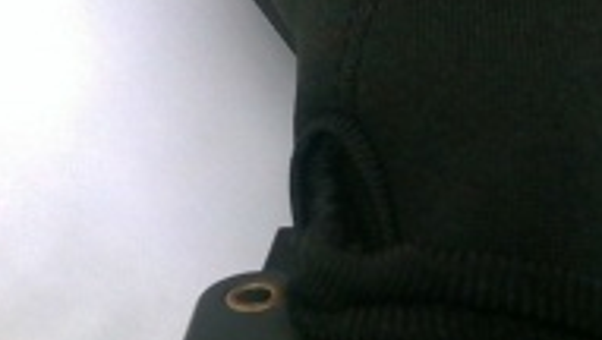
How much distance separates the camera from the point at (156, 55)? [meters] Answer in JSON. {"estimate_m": 0.150}
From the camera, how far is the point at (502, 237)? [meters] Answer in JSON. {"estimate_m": 0.065}
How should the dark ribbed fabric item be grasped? Gently, by a fold of fabric.
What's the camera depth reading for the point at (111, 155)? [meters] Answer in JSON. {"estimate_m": 0.145}
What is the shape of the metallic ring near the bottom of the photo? The metallic ring appears oval.
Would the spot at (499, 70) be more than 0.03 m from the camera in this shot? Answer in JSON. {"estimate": true}
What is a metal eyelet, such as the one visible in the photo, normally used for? A metal eyelet is normally used to reinforce a hole so that a cord, hook or fastener can pass through it.
